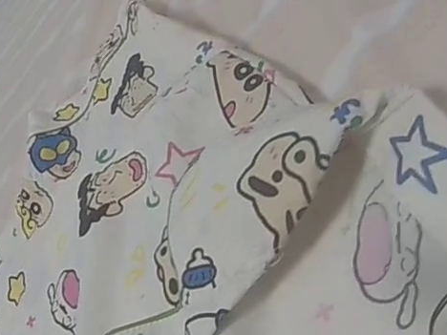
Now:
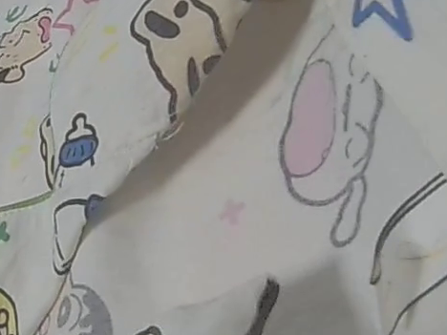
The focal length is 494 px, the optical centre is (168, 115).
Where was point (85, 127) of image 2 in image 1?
[203, 258]
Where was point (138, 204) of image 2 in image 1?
[251, 312]
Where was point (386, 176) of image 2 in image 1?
[429, 281]
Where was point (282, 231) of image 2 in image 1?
[362, 322]
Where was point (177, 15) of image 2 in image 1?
[274, 181]
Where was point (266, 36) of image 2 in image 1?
[334, 187]
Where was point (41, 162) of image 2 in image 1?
[159, 284]
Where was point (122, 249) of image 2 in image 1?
out of view
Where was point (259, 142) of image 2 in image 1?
[337, 261]
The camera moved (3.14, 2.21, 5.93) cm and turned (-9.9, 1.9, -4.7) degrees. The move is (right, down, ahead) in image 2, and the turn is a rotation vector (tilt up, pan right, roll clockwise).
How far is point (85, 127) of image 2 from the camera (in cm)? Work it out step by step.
Match in image 1: (203, 258)
Lens distortion: small
With the camera's turn undone = (203, 258) rotated by (9.9, -1.9, 4.7) degrees = (178, 171)
Parallax in x = 178 - 85 = 93 px
Pixels from centre = 178 - 168 = 10 px
Depth = (focal length × move right - pixels from centre × move ahead) / parallax = (494 × 3.14 - 10 × 5.93) / 93 = (1551.16 - 59.3) / 93 = 1491.86 / 93 = 16.0 cm
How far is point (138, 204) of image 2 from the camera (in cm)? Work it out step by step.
Match in image 1: (251, 312)
Lens distortion: too large to triangulate
Depth ≈ 14.8 cm
